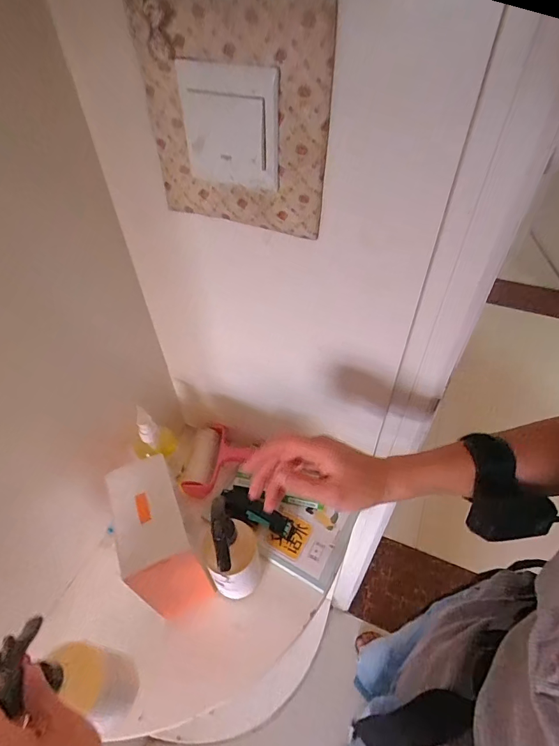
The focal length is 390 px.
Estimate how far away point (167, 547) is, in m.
0.45
